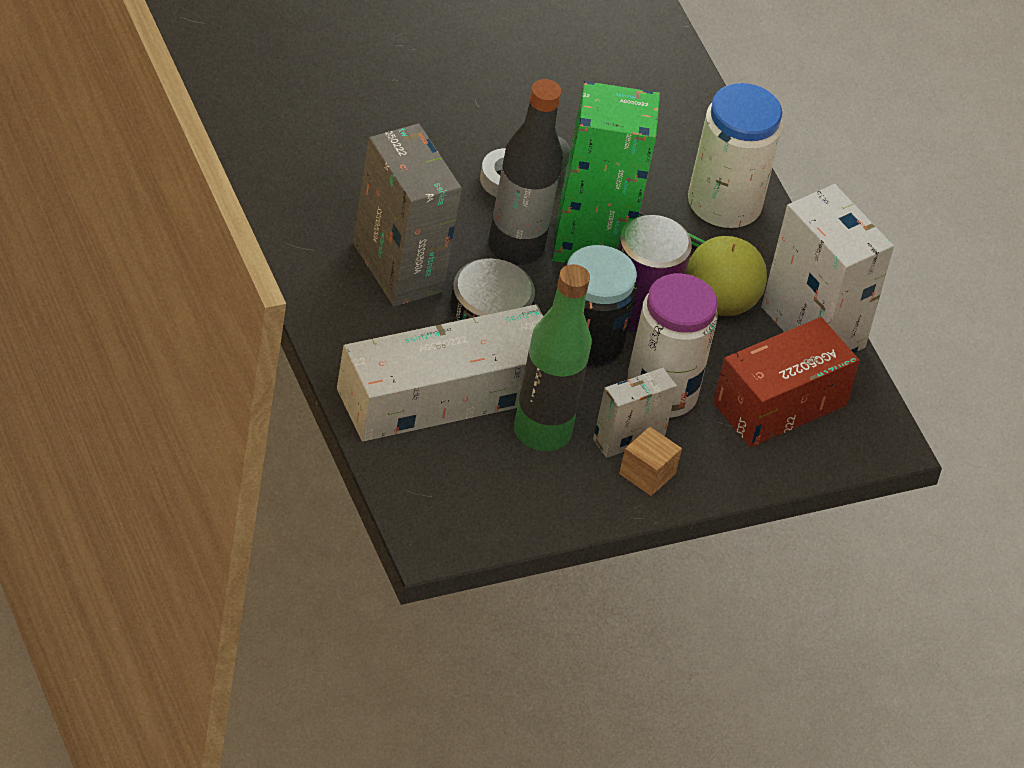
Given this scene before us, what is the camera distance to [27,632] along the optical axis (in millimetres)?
5261

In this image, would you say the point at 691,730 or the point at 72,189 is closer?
the point at 72,189

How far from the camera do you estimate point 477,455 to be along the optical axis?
4709 mm

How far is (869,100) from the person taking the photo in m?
6.05

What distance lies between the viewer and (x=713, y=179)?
193.50 inches

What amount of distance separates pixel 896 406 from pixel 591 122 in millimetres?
436

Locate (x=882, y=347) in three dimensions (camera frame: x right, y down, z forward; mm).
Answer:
(458, -45, 5766)

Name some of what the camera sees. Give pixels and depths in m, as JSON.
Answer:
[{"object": "can", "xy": [490, 289], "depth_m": 4.814}, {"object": "cube", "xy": [650, 461], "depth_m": 4.679}]

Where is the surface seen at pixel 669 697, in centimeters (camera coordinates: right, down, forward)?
(18.1, 36.0, 535.8)

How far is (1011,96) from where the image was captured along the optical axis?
609.3cm

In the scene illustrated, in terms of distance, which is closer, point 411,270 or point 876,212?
point 411,270

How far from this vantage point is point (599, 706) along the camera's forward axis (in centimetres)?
533.6

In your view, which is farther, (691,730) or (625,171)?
(691,730)

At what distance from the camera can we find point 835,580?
5507mm

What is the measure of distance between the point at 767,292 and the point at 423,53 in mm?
494

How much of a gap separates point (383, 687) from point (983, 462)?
32.97 inches

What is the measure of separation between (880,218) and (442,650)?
0.93 m

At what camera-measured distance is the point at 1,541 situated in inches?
208.40
